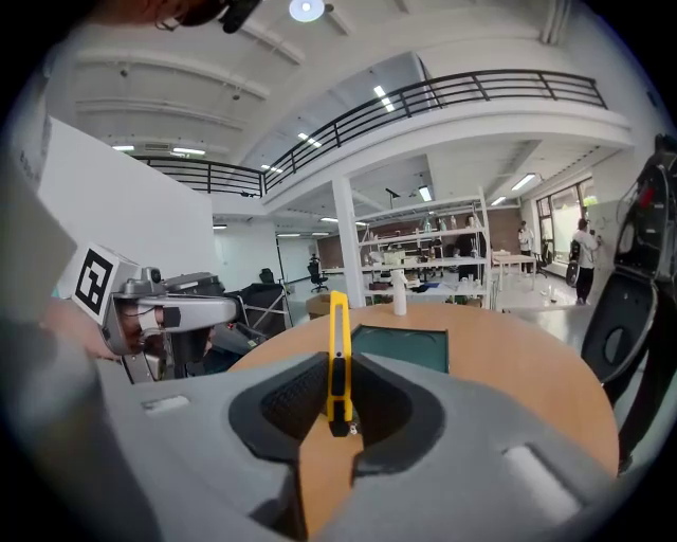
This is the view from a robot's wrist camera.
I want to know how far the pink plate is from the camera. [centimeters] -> I can't answer that: there isn't a pink plate in the photo.
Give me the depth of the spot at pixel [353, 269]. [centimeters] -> The distance between the camera and the spot at pixel [353, 269] comes out to 258 centimetres.
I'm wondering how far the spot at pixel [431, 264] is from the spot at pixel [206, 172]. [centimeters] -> The direct distance between the spot at pixel [206, 172] and the spot at pixel [431, 264] works out to 468 centimetres.
